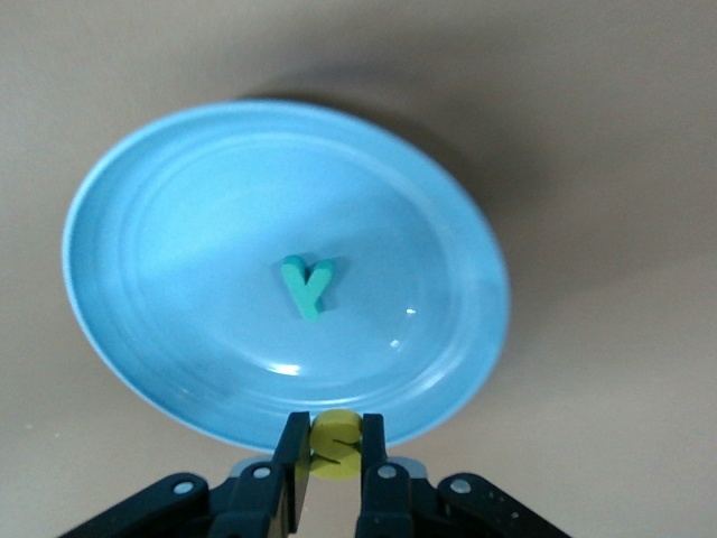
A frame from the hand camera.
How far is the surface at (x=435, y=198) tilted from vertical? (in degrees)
51 degrees

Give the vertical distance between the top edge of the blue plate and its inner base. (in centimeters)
2.1 centimeters

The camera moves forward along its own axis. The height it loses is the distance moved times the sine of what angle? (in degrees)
58 degrees

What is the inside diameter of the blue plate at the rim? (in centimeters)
18.7 centimeters

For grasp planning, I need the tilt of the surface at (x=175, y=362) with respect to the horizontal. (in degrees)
23 degrees

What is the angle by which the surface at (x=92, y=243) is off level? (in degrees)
46 degrees

